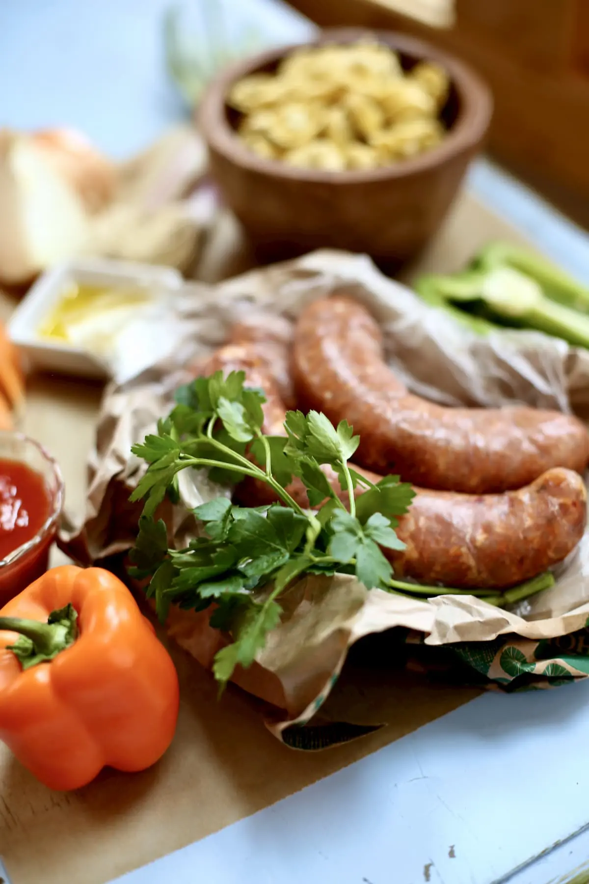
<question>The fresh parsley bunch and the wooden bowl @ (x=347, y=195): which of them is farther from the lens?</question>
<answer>wooden bowl</answer>
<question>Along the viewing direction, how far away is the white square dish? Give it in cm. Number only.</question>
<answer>62.8</answer>
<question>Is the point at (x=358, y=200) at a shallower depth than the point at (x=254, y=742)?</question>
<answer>no</answer>
